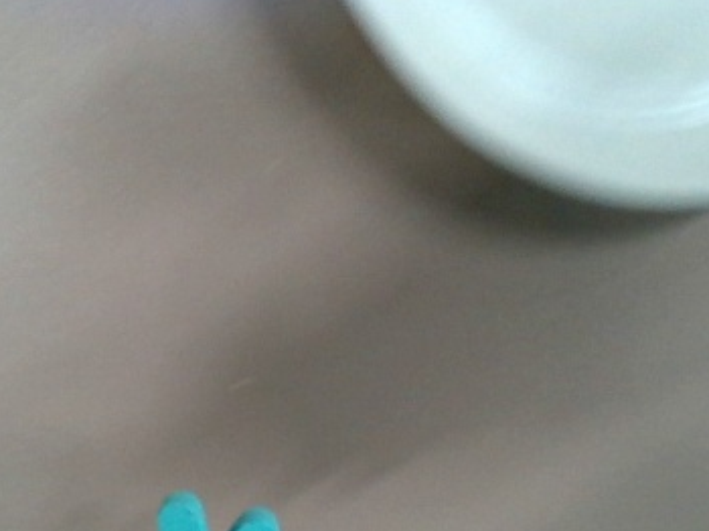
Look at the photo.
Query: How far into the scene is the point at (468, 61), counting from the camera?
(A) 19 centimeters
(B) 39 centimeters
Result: A
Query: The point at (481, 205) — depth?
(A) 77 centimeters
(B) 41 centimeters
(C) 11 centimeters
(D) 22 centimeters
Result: D
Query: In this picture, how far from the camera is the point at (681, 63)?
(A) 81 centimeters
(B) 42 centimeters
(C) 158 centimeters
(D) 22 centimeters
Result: D
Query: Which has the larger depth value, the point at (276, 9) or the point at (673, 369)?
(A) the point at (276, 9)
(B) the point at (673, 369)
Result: B
